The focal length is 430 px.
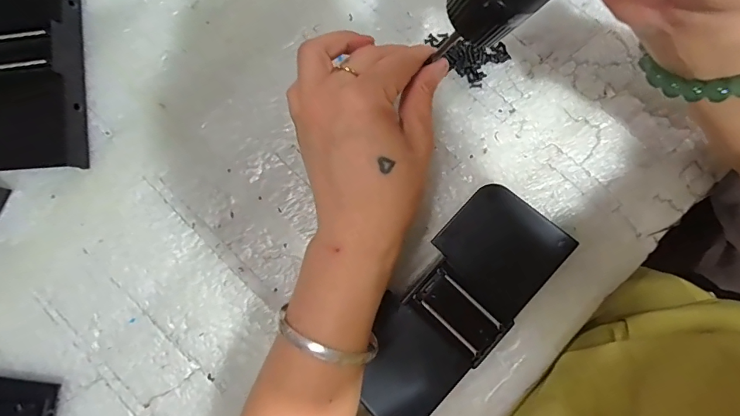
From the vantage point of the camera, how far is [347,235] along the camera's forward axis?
0.218 meters

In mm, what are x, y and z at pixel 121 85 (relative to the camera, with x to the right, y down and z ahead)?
(-182, -92, 336)

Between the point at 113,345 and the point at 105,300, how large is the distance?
0.031m

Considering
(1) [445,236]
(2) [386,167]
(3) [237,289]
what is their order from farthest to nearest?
(3) [237,289], (1) [445,236], (2) [386,167]

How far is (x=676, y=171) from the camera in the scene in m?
0.282

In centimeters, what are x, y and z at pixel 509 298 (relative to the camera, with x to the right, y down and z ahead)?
(8.8, 5.6, 26.7)

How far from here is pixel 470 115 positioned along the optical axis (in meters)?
0.303

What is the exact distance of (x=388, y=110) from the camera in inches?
8.16

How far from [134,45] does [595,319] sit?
41.9 cm

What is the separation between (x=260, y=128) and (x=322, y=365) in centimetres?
17.6

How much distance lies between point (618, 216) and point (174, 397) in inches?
12.77

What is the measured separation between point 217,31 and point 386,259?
229mm

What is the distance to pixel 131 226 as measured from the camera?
325 mm

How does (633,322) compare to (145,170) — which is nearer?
(633,322)

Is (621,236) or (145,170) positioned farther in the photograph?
(145,170)

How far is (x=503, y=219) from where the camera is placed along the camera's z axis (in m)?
0.274

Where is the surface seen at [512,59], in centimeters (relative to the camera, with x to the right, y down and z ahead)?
(10.4, -10.8, 30.0)

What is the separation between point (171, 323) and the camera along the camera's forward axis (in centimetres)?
31.6

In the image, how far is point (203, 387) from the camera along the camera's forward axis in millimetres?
310

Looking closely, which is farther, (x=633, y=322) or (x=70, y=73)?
(x=70, y=73)

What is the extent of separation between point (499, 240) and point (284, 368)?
0.481ft

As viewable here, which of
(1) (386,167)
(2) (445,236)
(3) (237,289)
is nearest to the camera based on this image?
(1) (386,167)

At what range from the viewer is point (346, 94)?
204mm
